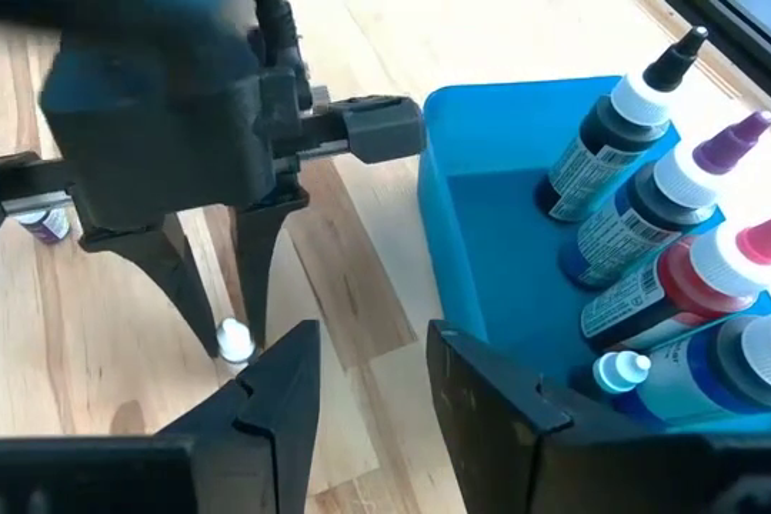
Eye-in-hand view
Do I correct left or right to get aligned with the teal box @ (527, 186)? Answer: Looks like right.
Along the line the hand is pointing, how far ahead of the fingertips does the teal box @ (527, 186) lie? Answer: Something like 19.7 centimetres.
